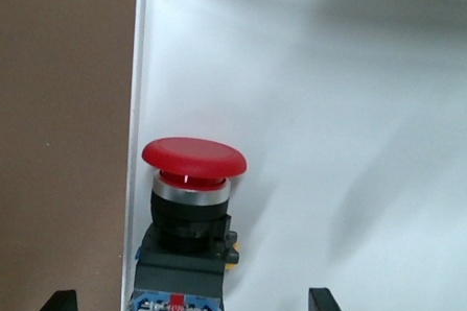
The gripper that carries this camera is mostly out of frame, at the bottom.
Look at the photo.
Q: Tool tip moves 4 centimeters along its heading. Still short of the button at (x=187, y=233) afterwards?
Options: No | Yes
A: Yes
